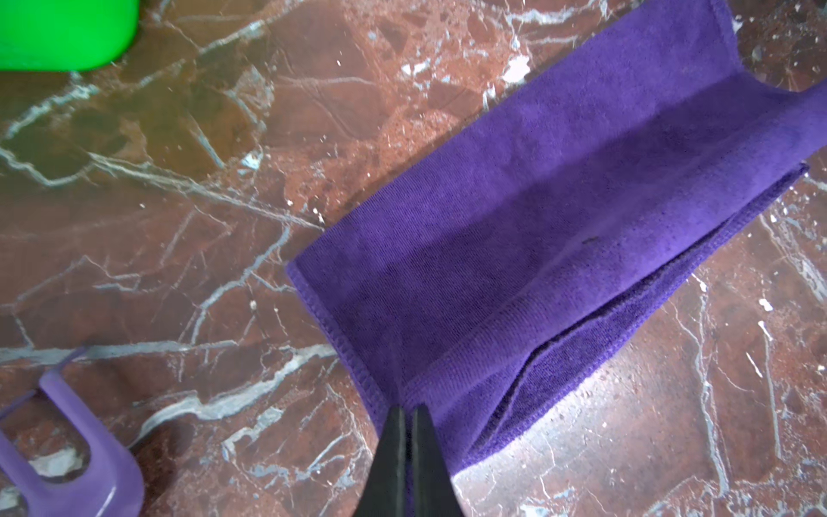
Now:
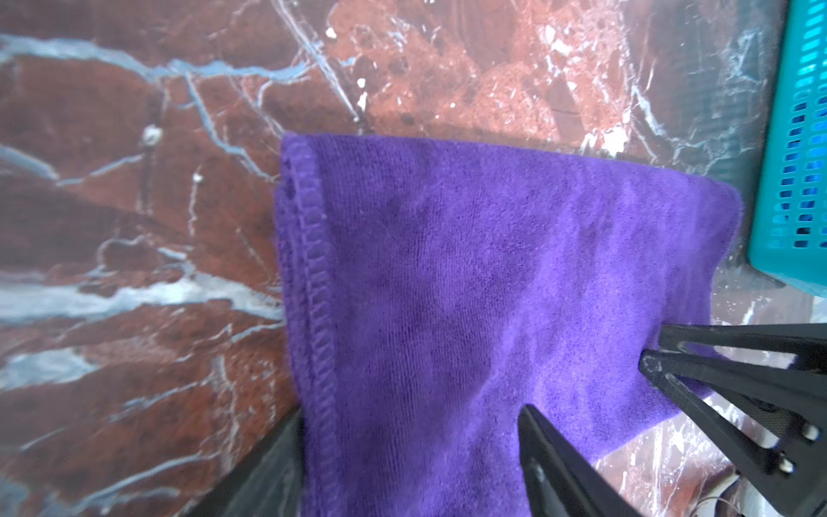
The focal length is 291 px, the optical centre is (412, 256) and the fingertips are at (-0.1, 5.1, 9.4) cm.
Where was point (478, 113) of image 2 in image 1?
[387, 163]
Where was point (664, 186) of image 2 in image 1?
[573, 69]
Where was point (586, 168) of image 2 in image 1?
[473, 131]
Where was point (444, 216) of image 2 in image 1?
[379, 239]
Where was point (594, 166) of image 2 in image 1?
[480, 123]
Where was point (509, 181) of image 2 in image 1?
[411, 189]
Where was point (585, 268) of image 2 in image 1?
[531, 189]
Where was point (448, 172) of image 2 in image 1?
[364, 217]
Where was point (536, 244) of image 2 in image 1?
[463, 208]
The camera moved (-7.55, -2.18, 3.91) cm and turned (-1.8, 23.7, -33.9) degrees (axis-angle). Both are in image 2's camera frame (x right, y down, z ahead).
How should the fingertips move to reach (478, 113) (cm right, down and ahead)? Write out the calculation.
Same point in image 1: (387, 163)
Lens distortion: small
Corrected for the turn = (387, 163) rotated by (1.8, -23.7, 33.9) degrees = (329, 110)
Disparity in x = 329 - 478 = -149 px
Pixels from centre = 329 - 412 = -83 px
Depth = (focal length * move right - pixels from centre * move ahead) / disparity = (291 * (-7.55) - (-83) * 3.91) / (-149) = (-2197.05 - (-324.53)) / (-149) = -1872.52 / (-149) = 12.6 cm
Right of the camera: about 2.9 cm
Down from the camera: about -5.8 cm
Offset = (right, down, depth) - fingertips = (2.9, -5.8, 12.6) - (-0.1, 5.1, 9.4) = (3.0, -10.9, 3.2) cm
Between the fingers? no
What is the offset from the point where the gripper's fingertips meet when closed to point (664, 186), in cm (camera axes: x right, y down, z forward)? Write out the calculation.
Same point in image 1: (573, 69)
Lens distortion: small
Corrected for the turn = (573, 69) rotated by (1.8, -23.7, 33.9) degrees = (509, 162)
Disparity in x = 509 - 664 = -155 px
Pixels from centre = 509 - 412 = 97 px
Depth = (focal length * move right - pixels from centre * move ahead) / disparity = (291 * (-7.55) - 97 * 3.91) / (-155) = (-2197.05 - 379.27) / (-155) = -2576.32 / (-155) = 16.6 cm
Right of the camera: about 14.4 cm
Down from the camera: about -3.8 cm
Offset = (right, down, depth) - fingertips = (14.4, -3.8, 16.6) - (-0.1, 5.1, 9.4) = (14.5, -8.9, 7.2) cm
Between the fingers? no
